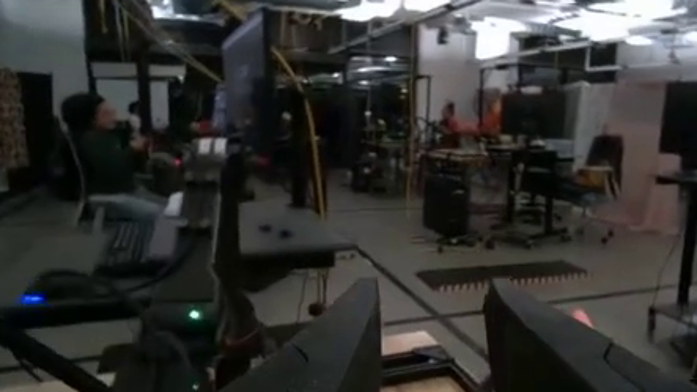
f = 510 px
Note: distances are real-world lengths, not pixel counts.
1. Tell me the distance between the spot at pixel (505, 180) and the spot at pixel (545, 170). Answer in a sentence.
It's about 0.44 m.
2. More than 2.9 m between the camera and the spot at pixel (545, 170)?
yes
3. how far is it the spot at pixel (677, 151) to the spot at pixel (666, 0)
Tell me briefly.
Just about 3.08 m.
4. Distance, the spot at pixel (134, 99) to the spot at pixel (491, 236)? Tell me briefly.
Close to 3.92 m.
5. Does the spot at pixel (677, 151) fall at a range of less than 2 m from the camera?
no
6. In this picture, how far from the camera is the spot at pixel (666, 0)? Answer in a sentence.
It's about 4.93 m away.
